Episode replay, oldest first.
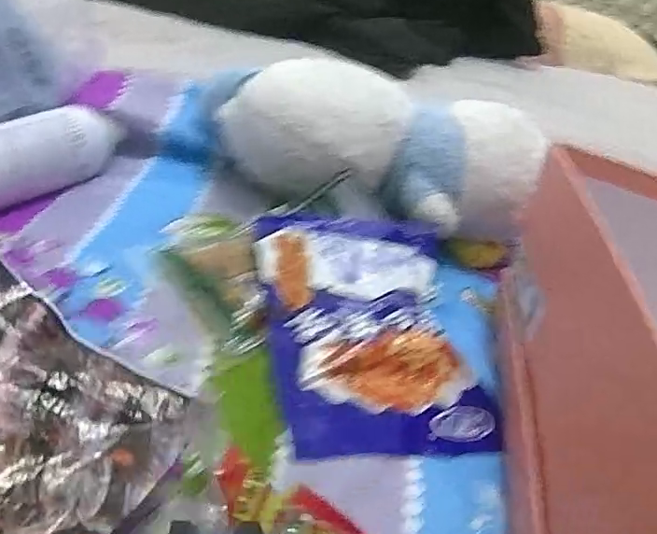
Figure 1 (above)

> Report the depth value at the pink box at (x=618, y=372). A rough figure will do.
216 mm
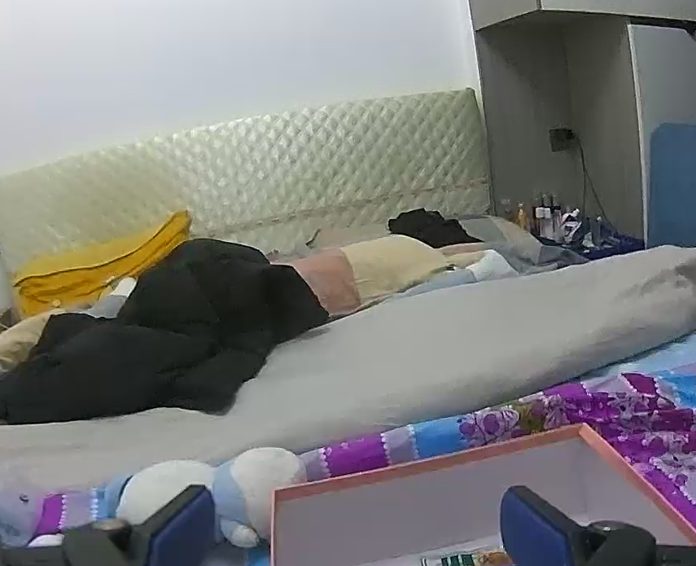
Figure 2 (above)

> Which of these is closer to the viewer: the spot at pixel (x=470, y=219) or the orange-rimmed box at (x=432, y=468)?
the orange-rimmed box at (x=432, y=468)
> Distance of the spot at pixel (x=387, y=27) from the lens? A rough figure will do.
2179 mm
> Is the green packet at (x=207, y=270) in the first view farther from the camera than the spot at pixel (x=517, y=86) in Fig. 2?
no
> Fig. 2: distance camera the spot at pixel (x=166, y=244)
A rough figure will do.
1892 mm
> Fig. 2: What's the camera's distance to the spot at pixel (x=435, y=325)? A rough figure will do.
1094 mm
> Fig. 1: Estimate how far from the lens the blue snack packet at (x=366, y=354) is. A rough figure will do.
338 mm
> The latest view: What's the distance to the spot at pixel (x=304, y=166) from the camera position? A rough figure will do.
2113 mm
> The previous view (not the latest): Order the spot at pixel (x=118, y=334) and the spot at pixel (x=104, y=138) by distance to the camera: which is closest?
the spot at pixel (x=118, y=334)
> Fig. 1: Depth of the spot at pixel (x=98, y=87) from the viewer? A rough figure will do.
534 mm
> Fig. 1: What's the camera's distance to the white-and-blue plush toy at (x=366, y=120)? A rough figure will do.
446 mm
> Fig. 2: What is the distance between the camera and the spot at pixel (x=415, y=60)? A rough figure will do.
2222 mm
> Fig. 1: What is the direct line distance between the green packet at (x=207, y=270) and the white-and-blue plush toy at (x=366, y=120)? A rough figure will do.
147 mm
